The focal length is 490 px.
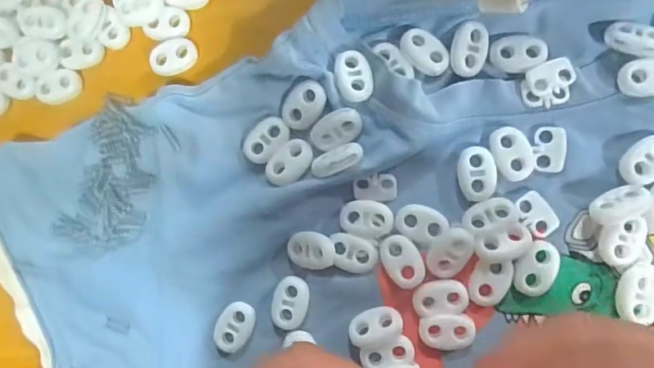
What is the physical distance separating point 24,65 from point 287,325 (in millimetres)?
168

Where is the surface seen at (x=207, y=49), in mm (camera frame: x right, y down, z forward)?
(-55, -62, 227)

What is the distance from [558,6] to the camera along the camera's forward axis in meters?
0.196

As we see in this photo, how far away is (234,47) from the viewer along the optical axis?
0.747 ft

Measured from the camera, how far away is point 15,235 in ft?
0.756

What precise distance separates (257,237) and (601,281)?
0.141m

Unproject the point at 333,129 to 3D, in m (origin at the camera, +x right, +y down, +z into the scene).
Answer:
(0.003, -0.023, 0.205)

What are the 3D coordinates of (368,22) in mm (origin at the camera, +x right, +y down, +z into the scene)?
(18, -70, 214)

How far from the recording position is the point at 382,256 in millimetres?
203

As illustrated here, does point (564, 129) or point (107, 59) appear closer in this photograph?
point (564, 129)

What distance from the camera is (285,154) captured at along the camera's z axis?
0.688 ft

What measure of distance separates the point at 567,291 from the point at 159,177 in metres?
0.180

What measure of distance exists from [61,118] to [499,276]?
0.211m

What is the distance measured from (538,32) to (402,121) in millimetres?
68

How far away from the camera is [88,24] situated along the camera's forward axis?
22.4 centimetres

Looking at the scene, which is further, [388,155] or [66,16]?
[66,16]

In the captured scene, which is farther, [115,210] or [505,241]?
[115,210]

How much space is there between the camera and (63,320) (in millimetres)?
224

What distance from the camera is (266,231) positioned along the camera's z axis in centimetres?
21.1

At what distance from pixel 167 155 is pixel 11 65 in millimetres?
88

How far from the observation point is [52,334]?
0.737 feet
